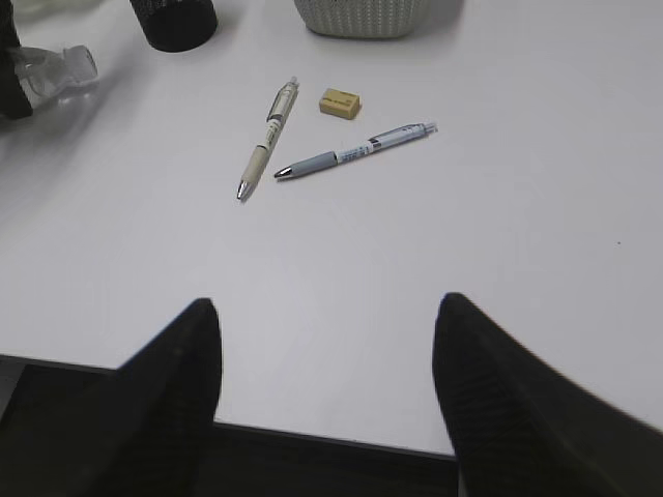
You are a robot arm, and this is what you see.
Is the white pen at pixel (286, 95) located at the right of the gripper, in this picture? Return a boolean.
False

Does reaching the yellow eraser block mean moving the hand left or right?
right

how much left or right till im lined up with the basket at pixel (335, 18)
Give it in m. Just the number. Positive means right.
0.015

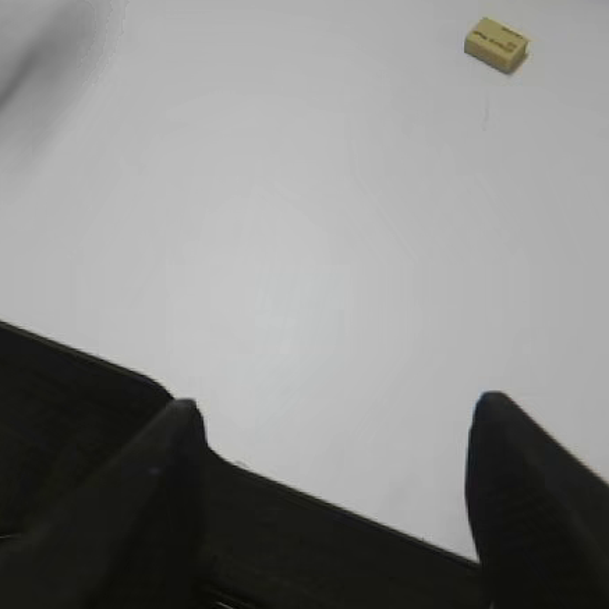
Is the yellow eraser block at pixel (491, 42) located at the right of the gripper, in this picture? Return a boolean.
True

